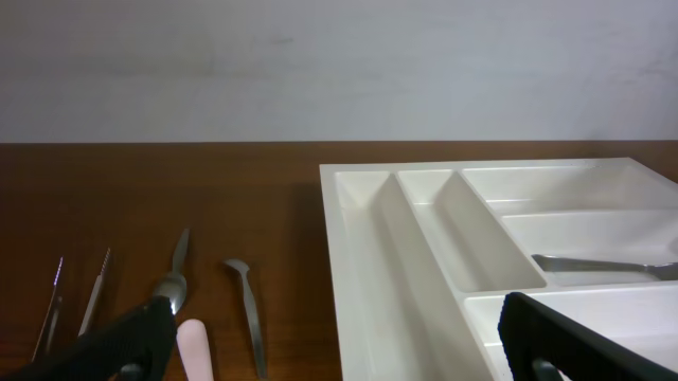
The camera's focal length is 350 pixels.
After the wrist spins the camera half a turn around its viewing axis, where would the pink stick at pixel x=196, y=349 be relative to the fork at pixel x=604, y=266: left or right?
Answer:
right
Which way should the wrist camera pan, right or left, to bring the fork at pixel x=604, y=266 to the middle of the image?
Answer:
right
